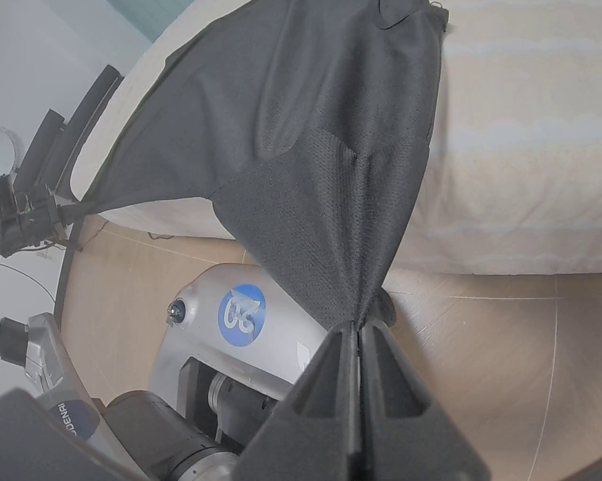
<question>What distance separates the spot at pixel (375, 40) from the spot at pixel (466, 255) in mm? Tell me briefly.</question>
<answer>Just about 212 millimetres.</answer>
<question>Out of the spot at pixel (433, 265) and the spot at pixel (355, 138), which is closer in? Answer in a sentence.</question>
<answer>The spot at pixel (355, 138) is nearer.</answer>
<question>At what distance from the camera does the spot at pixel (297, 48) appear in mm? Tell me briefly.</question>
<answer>Depth: 215 millimetres.</answer>
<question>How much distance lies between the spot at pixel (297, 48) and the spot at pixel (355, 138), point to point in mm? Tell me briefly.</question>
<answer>Straight line: 159 millimetres.</answer>
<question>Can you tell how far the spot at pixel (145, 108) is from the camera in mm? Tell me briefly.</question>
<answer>405 millimetres, roughly.</answer>
